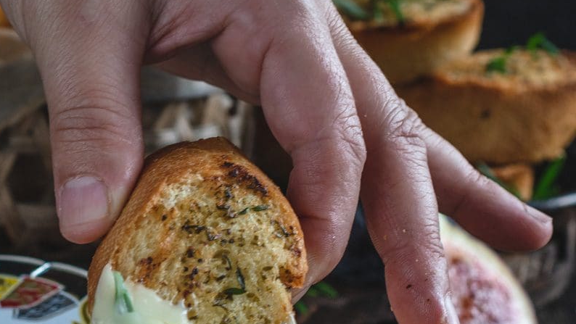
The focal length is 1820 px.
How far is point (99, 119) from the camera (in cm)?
44.2
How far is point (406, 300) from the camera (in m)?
0.480
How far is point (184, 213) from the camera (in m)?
0.423
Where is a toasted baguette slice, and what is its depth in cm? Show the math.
Pixel: (209, 239)
Opposite edges: (137, 185), (289, 304)
Size in the image = √((289 - 137)² + (304 - 185)²) = 193 px
Physical size ≈ 4.5 cm
Depth = focal length × physical size / size in the image = 1820 × 4.5 / 193 = 42.4 cm
